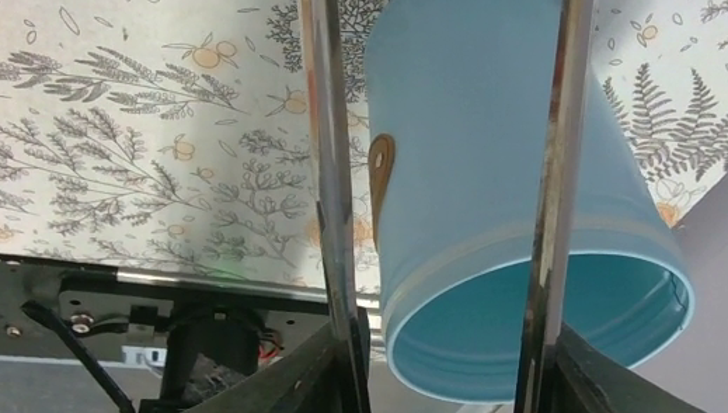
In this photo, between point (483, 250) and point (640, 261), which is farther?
point (640, 261)

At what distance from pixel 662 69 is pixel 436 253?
0.204 meters

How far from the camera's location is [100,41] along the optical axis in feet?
0.950

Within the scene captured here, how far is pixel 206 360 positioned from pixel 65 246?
110 mm

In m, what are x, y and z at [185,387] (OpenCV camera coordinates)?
(-0.112, 0.115, 0.397)

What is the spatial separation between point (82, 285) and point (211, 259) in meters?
0.085

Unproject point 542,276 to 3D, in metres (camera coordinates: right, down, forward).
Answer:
(0.032, 0.013, 0.107)

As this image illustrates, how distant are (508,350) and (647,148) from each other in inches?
7.10

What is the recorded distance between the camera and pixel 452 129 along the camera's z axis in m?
0.208

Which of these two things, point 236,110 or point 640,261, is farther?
point 236,110

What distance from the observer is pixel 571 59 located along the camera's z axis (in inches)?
3.79

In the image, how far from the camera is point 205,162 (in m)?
0.346

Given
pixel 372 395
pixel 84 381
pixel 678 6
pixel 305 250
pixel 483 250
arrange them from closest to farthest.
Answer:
pixel 483 250 < pixel 678 6 < pixel 305 250 < pixel 84 381 < pixel 372 395

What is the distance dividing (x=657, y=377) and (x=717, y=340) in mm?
68

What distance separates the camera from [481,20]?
0.237m

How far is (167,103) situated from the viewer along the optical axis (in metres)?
0.316

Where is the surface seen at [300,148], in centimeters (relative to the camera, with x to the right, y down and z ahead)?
(-3.3, -3.1, 34.1)

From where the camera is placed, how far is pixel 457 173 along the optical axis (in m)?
0.194

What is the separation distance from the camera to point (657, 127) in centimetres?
33.7

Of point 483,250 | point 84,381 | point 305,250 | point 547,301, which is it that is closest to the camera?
point 547,301

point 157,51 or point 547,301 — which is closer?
point 547,301

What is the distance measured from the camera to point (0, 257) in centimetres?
40.1

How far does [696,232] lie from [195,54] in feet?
1.131
